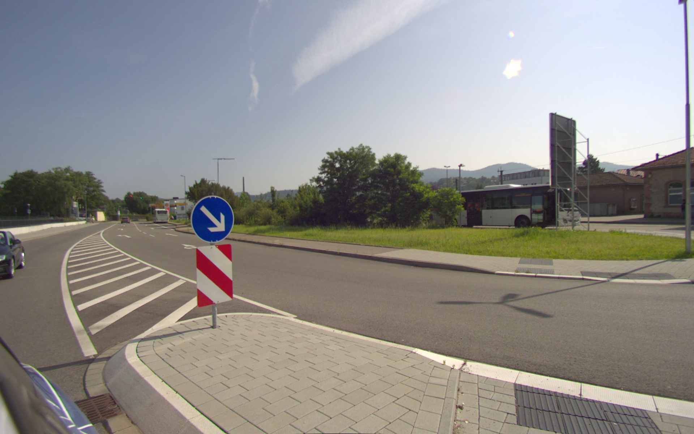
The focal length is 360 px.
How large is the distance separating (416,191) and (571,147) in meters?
10.3

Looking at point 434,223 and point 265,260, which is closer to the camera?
point 265,260

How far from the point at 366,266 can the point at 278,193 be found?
36.5m

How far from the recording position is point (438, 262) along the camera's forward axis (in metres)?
11.3

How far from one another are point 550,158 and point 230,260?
51.2 feet

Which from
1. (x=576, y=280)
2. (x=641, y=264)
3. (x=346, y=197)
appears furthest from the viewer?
(x=346, y=197)

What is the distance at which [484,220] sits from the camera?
89.2 ft

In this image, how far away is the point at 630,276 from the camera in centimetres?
837

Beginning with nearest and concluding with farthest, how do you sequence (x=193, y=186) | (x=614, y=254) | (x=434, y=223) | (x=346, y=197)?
1. (x=614, y=254)
2. (x=434, y=223)
3. (x=346, y=197)
4. (x=193, y=186)

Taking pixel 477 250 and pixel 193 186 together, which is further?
pixel 193 186

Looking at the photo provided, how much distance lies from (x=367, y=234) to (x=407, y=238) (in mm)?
4601

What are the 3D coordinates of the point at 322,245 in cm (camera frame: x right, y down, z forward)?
(-91, 139, 1716)

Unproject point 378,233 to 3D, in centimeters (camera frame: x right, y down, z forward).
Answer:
(222, 103, 2159)

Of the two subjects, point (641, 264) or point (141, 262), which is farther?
point (141, 262)

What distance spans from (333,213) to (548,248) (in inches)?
791

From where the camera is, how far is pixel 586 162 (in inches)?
724

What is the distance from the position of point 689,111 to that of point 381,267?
1043 centimetres

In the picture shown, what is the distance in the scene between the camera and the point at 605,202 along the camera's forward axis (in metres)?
42.0

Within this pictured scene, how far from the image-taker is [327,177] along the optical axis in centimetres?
3099

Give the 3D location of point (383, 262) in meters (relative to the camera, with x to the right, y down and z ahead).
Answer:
(1.44, 1.56, 12.53)

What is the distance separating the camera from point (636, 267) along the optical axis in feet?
30.1

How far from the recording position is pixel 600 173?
1783 inches

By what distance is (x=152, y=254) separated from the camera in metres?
15.9
